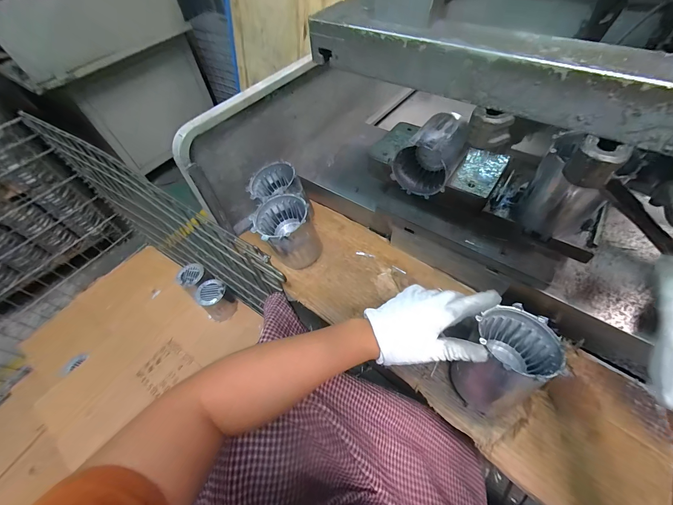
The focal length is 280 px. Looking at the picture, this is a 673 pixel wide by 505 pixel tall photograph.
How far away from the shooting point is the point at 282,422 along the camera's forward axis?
34.4 centimetres

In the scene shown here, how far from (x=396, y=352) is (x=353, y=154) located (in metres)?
0.465

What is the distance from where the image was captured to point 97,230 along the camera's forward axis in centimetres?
132.2

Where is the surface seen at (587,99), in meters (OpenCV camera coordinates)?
(0.175, -0.107, 0.198)

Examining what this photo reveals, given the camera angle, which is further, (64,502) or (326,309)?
(326,309)

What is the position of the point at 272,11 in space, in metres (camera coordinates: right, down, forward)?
(-0.296, -1.124, 1.322)

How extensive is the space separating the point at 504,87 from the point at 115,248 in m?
1.720

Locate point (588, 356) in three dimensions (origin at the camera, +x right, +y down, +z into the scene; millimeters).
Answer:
(372, 154, 419)

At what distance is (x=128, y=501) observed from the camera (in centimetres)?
19.8

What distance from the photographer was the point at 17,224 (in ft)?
3.818

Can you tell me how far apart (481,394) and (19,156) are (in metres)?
1.507

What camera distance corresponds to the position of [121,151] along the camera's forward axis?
68.23 inches

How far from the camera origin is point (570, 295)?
436mm

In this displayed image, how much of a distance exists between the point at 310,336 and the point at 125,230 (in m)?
1.343

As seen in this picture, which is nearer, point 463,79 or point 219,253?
point 463,79

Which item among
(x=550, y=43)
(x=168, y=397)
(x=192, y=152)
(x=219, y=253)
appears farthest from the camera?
(x=219, y=253)

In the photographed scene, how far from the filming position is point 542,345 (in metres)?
0.351

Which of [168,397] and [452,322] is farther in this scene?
[452,322]

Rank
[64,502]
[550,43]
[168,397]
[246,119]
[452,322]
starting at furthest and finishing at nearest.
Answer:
[246,119] > [452,322] > [168,397] > [550,43] > [64,502]

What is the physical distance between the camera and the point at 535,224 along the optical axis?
41.3cm

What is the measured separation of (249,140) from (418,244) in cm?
38.7

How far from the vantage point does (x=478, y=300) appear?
0.332 metres

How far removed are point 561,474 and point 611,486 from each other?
2.12 inches
